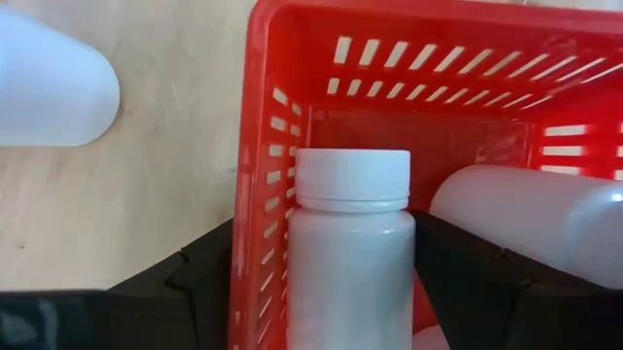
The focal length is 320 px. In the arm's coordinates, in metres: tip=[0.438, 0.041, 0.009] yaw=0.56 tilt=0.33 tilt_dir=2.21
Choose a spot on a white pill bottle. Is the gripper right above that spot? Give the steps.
White pill bottle: pixel (350, 253)
Going straight down, the gripper lands at: (340, 225)
Offset right in the image ≈ 0.001 m
Offset up in the image ≈ -0.002 m
Image right, in the arm's axes = (cos(yaw), sin(yaw)) = (cos(0.56), sin(0.56)) = (0.847, 0.531)
Image up, in the arm's axes = (-sin(yaw), cos(yaw)) = (-0.531, 0.847)
Move = offset right * image right + offset up * image up = 0.001 * (0.847, 0.531) + (-0.002) * (-0.531, 0.847) = (0.002, -0.001) m
New position = tip + move = (0.438, 0.041) + (0.002, -0.001) = (0.440, 0.040) m
Length of the move = sqrt(0.002^2 + (-0.001)^2) = 0.002 m
Lined up (within 0.02 m)? 0.002 < 0.02, so yes
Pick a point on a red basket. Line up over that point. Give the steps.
Red basket: pixel (264, 146)
Going straight down, the gripper lands at: (340, 225)
Offset right in the image ≈ -0.020 m
Offset up in the image ≈ 0.025 m
Image right, in the arm's axes = (cos(yaw), sin(yaw)) = (cos(0.56), sin(0.56)) = (0.847, 0.531)
Image up, in the arm's axes = (-sin(yaw), cos(yaw)) = (-0.531, 0.847)
Move = offset right * image right + offset up * image up = -0.020 * (0.847, 0.531) + 0.025 * (-0.531, 0.847) = (-0.030, 0.011) m
New position = tip + move = (0.438, 0.041) + (-0.030, 0.011) = (0.408, 0.052) m
Length of the move = sqrt((-0.030)^2 + 0.011^2) = 0.032 m
Lined up before the move (within 0.02 m)? 0.032 >= 0.02, so no
